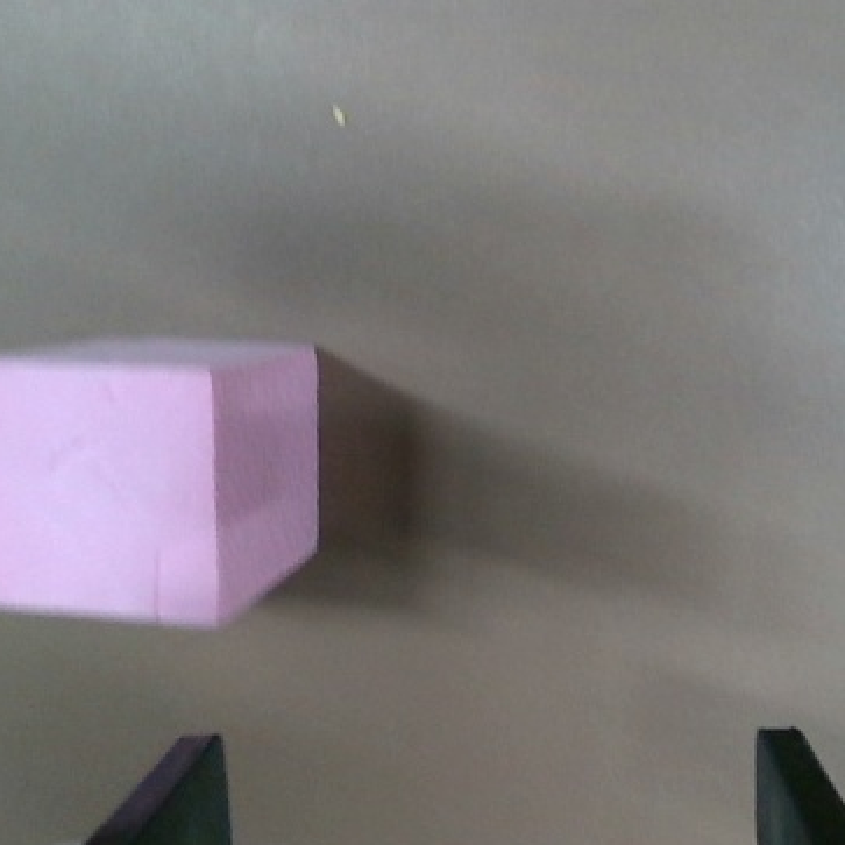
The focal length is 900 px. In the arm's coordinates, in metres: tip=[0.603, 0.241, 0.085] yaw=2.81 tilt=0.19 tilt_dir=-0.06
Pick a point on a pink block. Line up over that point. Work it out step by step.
Pink block: pixel (140, 469)
Where the gripper would land: (568, 574)
Offset right in the image ≈ -0.086 m
Offset up in the image ≈ 0.042 m
Image right, in the arm's axes = (cos(yaw), sin(yaw)) = (cos(2.81), sin(2.81)) = (-0.946, 0.326)
Image up, in the arm's axes = (-sin(yaw), cos(yaw)) = (-0.326, -0.946)
Move = offset right * image right + offset up * image up = -0.086 * (-0.946, 0.326) + 0.042 * (-0.326, -0.946) = (0.068, -0.068) m
Target = tip + move = (0.603, 0.241) + (0.068, -0.068) = (0.671, 0.173) m
Distance to move = sqrt(0.068^2 + (-0.068)^2) = 0.096 m
Already lined up (within 0.02 m)? 0.096 >= 0.02, so no
